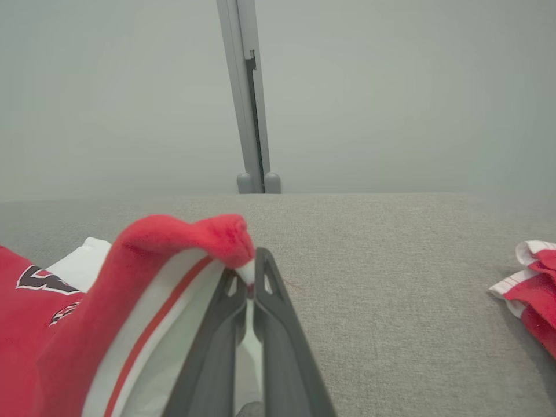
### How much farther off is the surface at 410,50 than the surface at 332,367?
35.7 cm

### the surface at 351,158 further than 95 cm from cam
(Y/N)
N

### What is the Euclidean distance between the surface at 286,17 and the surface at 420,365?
57.6 cm

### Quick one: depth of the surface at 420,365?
19.3 cm

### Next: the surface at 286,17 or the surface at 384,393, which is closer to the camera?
the surface at 384,393

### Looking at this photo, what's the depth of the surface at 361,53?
56.0 cm

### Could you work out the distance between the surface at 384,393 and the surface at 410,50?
56.8 cm

